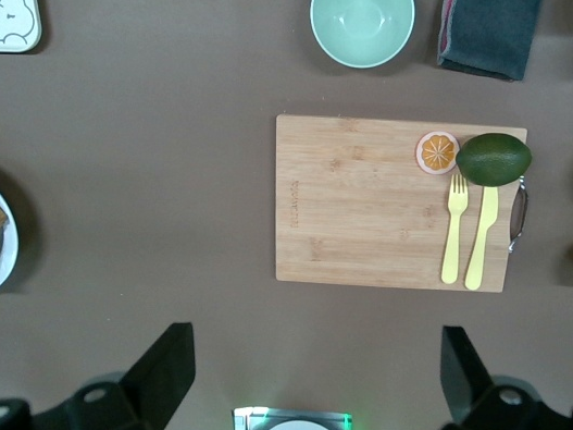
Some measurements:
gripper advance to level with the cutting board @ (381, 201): 411 mm.
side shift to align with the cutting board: 58 mm to the right.
